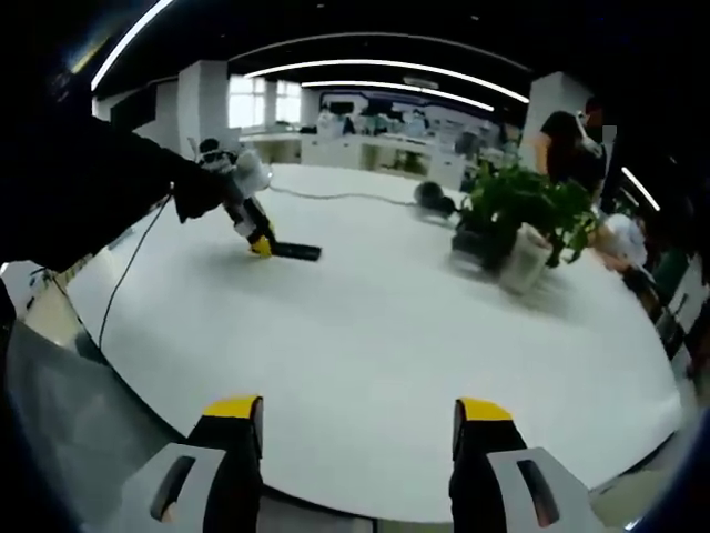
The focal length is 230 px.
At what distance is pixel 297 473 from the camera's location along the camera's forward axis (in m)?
0.18

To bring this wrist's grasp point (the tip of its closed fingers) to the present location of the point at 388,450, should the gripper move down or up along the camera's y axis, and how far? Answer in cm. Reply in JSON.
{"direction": "down", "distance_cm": 11.8}

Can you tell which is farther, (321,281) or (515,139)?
(515,139)

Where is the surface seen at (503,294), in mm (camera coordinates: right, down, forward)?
(309, 16, 422)

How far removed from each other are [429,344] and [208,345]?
1.046ft

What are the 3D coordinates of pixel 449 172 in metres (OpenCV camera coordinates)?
(1.033, -1.251, 2.195)

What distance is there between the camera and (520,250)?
0.38m

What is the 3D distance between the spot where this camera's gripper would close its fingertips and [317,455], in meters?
0.14

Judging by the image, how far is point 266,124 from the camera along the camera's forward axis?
3.52 m

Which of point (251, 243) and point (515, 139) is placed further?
point (515, 139)

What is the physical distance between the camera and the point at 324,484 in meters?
0.17

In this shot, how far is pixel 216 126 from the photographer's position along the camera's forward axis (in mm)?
2613

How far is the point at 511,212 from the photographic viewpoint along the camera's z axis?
39.7cm

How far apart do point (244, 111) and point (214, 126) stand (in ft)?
2.32

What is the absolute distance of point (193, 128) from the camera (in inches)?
90.42

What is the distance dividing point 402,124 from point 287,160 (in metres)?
1.98

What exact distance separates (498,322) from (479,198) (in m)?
0.31

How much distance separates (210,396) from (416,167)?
3.01m

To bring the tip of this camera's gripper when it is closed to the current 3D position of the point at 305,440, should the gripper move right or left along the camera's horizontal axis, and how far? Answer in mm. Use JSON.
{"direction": "left", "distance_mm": 64}

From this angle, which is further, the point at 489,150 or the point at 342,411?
the point at 489,150

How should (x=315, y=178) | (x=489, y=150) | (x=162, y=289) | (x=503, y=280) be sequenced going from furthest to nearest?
(x=489, y=150), (x=315, y=178), (x=503, y=280), (x=162, y=289)

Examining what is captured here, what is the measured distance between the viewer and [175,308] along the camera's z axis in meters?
0.32

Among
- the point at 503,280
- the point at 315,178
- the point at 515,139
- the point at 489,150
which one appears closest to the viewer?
the point at 503,280

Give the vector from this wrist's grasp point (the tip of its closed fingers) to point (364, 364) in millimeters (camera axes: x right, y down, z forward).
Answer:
(1, 44, 161)

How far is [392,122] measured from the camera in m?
3.21

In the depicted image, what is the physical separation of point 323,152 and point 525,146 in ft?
8.65

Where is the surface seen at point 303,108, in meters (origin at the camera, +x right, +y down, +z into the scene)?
(-1.018, -3.526, 3.553)
